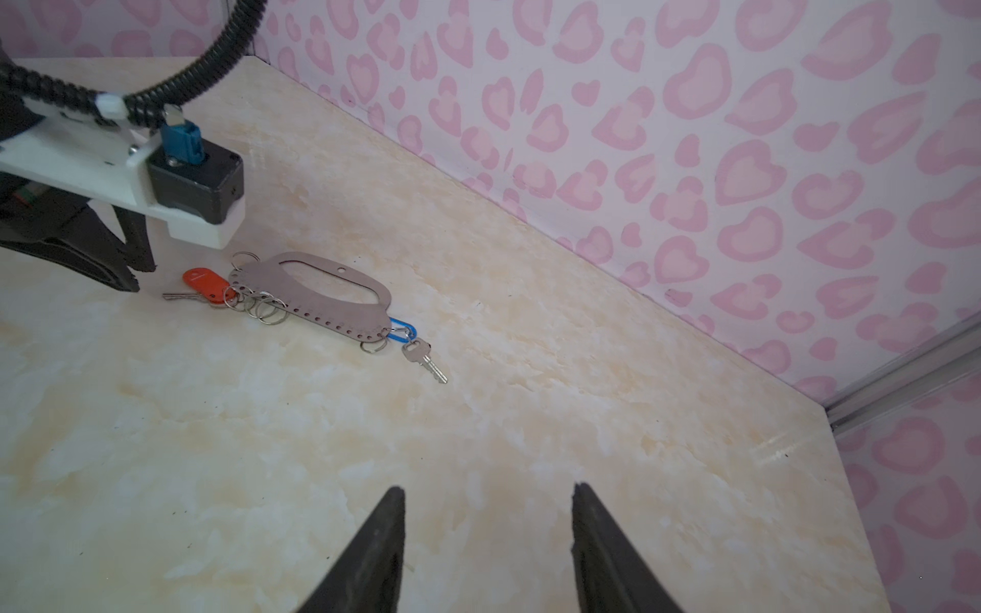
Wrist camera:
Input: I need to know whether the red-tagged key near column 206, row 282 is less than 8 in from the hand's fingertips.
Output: nope
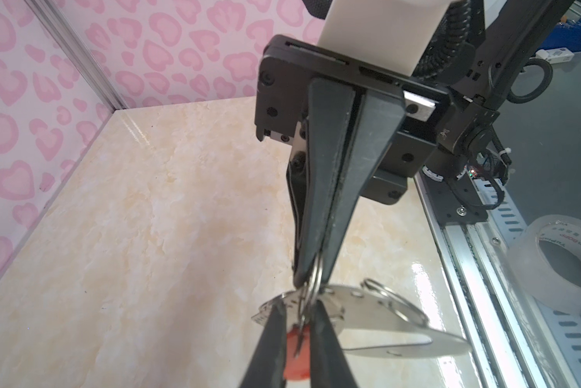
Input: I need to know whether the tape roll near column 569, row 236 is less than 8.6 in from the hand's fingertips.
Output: nope
